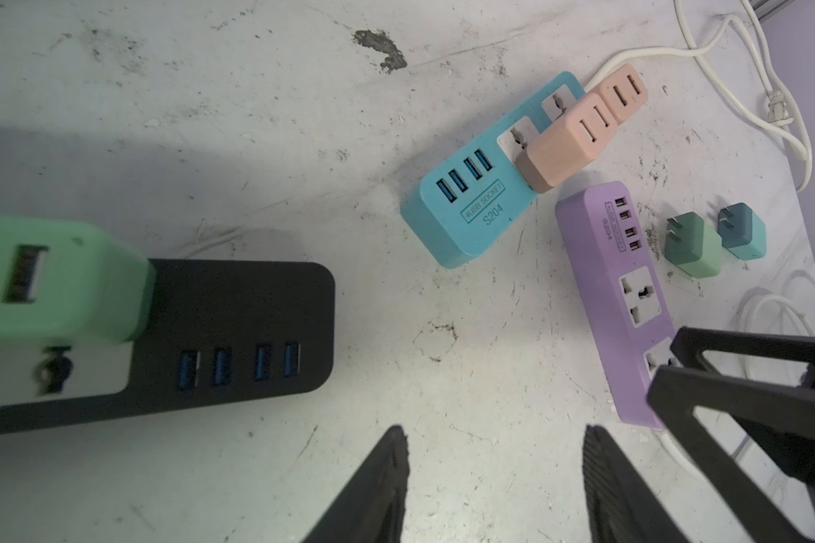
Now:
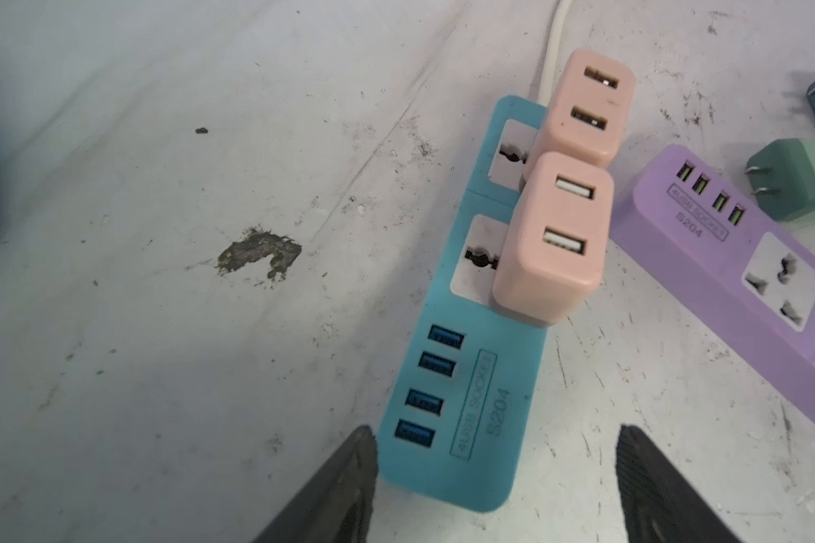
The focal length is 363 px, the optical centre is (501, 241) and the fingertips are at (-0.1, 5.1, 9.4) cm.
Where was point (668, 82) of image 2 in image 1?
[651, 146]
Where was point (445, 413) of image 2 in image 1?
[465, 194]
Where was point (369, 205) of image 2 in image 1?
[456, 74]
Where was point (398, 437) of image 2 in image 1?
[437, 185]
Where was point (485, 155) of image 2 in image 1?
[540, 95]
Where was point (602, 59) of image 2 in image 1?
[638, 78]
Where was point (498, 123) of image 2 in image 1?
[556, 83]
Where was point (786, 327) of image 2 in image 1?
[629, 320]
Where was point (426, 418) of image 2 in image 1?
[455, 188]
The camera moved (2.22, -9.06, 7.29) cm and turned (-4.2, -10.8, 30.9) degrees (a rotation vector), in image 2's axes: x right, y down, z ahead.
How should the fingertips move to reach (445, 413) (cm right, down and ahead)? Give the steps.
In image 1: (465, 194)
Lens distortion: small
Corrected for the turn = (465, 194) rotated by (4.2, 10.8, -30.9) degrees = (504, 176)
Parallax in y = 176 − 413 = -237 px
Pixels from centre = 176 − 241 = -65 px
Depth = (focal length × move down − pixels from centre × move ahead) ÷ parallax = (363 × (-9.06) − (-65) × 7.29) ÷ (-237) = (-3288.78 − (-473.85)) ÷ (-237) = -2814.93 ÷ (-237) = 11.9 cm
Right of the camera ≈ -1.8 cm
Down from the camera ≈ 5.3 cm
Offset = (right, down, depth) − fingertips = (-1.8, 5.3, 11.9) − (-0.1, 5.1, 9.4) = (-1.7, 0.2, 2.5) cm
Between the fingers? no
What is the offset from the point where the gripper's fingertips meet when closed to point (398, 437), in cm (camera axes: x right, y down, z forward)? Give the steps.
In image 1: (437, 185)
Lens distortion: small
Corrected for the turn = (437, 185) rotated by (4.2, 10.8, -30.9) degrees = (476, 183)
Parallax in y = 183 − 437 = -254 px
Pixels from centre = 183 − 241 = -58 px
Depth = (focal length × move down − pixels from centre × move ahead) ÷ parallax = (363 × (-9.06) − (-58) × 7.29) ÷ (-254) = (-3288.78 − (-422.82)) ÷ (-254) = -2865.96 ÷ (-254) = 11.3 cm
Right of the camera ≈ -3.2 cm
Down from the camera ≈ 5.7 cm
Offset = (right, down, depth) − fingertips = (-3.2, 5.7, 11.3) − (-0.1, 5.1, 9.4) = (-3.1, 0.6, 1.9) cm
Between the fingers? maybe
